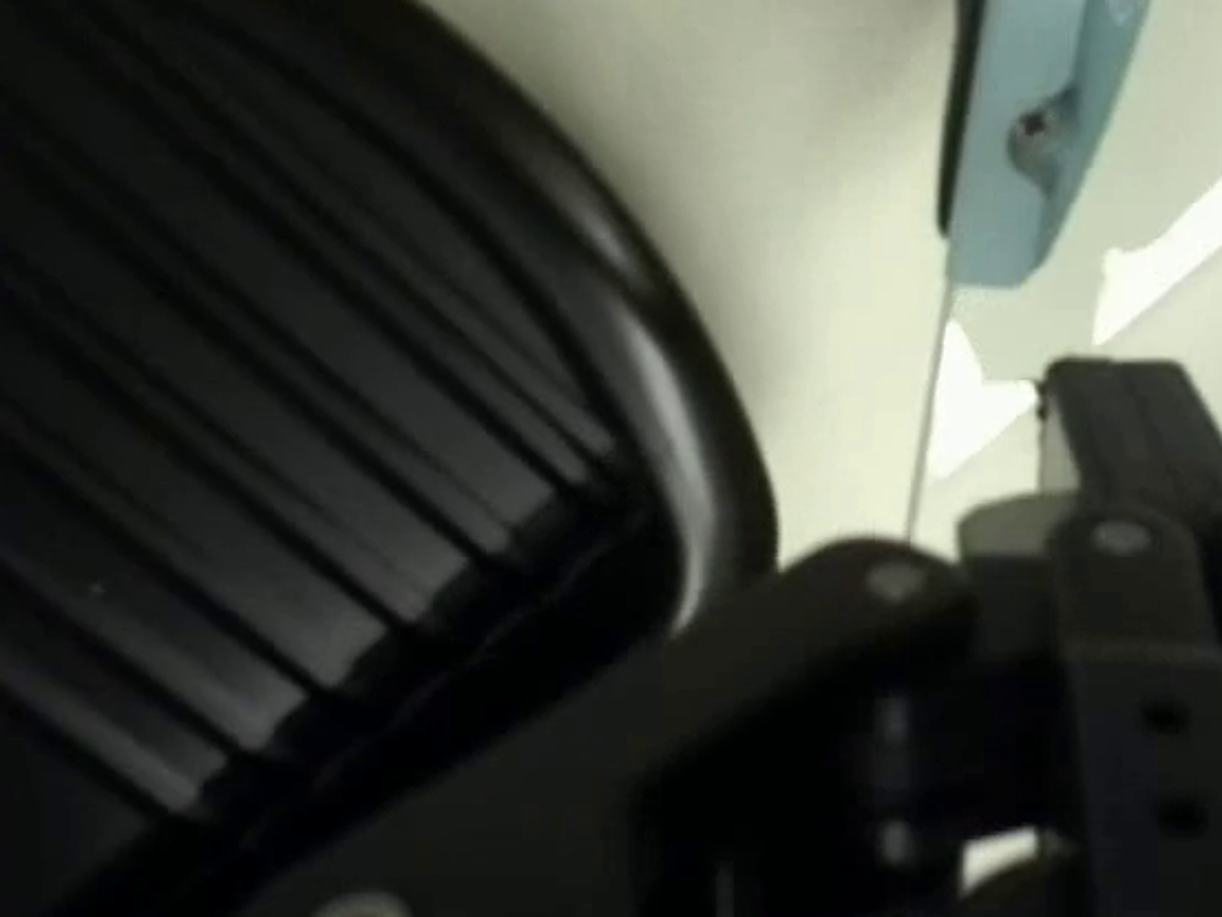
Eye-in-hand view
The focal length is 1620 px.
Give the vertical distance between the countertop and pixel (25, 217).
0.0 centimeters
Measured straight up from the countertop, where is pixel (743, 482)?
3.0 centimeters
